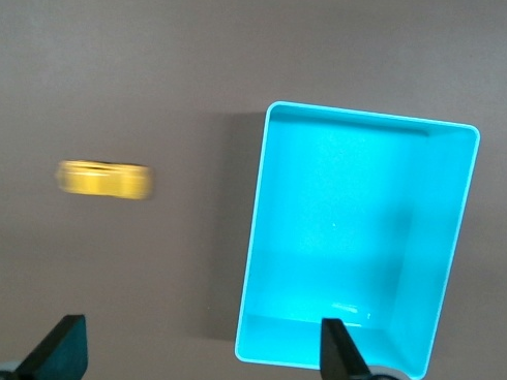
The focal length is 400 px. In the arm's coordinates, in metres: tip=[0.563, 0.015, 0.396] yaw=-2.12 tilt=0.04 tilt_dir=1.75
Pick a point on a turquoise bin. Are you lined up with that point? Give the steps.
Turquoise bin: pixel (362, 190)
Going straight down, the gripper lands at: (231, 183)
Gap right in the picture ≈ 0.184 m
Gap up in the picture ≈ -0.013 m
Picture right, in the arm's axes = (cos(yaw), sin(yaw)) = (cos(-2.12), sin(-2.12)) = (-0.522, -0.853)
Picture up, in the arm's axes = (-sin(yaw), cos(yaw)) = (0.853, -0.522)
Move = gap right × picture right + gap up × picture up = 0.184 × (-0.522, -0.853) + (-0.013) × (0.853, -0.522) = (-0.107, -0.150) m
New position = tip + move = (0.563, 0.015) + (-0.107, -0.150) = (0.456, -0.135) m
Distance to move = √((-0.107)² + (-0.150)²) = 0.184 m
Lined up (within 0.02 m)? 0.184 ≥ 0.02, so no
